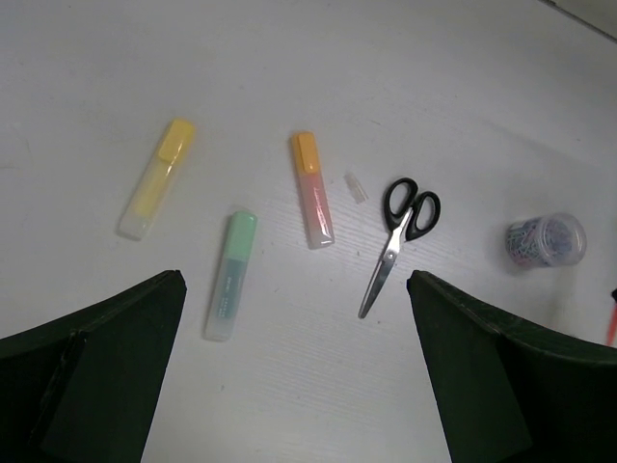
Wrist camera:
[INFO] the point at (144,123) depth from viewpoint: 35.4 centimeters.
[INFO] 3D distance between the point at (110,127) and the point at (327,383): 31.4 centimeters.
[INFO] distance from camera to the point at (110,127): 34.5 centimeters.
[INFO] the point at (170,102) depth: 36.2 centimeters.
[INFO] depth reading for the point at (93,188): 33.4 centimeters.
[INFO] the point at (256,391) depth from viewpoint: 34.4 centimeters.
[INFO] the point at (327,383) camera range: 36.1 centimeters.
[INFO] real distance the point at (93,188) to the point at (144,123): 7.6 centimeters.
